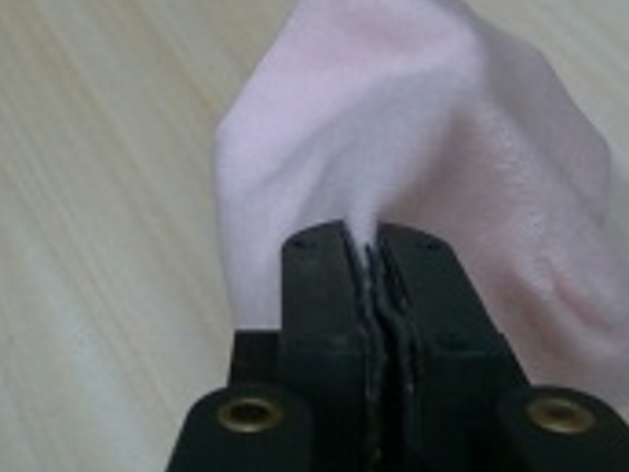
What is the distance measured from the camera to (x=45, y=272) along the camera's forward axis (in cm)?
21.7

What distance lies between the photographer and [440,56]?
0.13 metres

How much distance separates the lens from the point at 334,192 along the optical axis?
0.408 ft

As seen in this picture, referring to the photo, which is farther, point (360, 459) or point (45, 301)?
point (45, 301)

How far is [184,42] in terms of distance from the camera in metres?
0.23

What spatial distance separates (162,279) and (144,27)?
3.22 inches

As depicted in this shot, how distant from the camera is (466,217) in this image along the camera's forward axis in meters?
0.14

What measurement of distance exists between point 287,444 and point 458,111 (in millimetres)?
76

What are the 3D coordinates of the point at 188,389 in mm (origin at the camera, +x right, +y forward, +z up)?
(-31, 197, -38)

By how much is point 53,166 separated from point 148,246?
0.04 meters

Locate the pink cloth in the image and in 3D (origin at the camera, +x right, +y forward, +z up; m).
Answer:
(433,148), at (0.018, 0.125, 0.014)

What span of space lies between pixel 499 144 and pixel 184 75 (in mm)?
125

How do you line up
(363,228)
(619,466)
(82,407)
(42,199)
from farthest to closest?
1. (42,199)
2. (82,407)
3. (363,228)
4. (619,466)

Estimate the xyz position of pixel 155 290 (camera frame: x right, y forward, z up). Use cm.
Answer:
(-4.2, 20.8, -1.4)

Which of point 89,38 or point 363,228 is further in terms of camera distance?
point 89,38

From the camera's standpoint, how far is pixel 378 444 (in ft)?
0.28

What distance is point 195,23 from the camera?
0.775ft

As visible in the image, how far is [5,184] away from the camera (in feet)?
0.76
